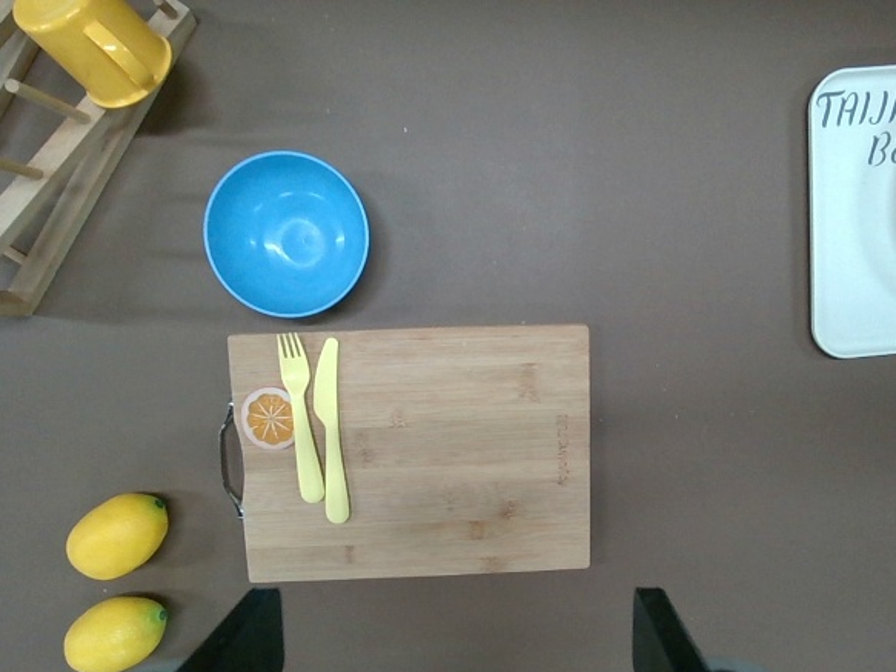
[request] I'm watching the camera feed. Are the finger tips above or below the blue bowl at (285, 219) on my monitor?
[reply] Below.
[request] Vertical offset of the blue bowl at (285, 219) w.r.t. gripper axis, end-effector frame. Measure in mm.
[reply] 168 mm up.
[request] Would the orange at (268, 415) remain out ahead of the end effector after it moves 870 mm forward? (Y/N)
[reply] N.
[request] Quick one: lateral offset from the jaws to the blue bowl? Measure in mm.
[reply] 176 mm to the left.
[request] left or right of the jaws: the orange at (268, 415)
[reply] Left.
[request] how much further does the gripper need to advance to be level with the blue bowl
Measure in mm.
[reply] About 373 mm.
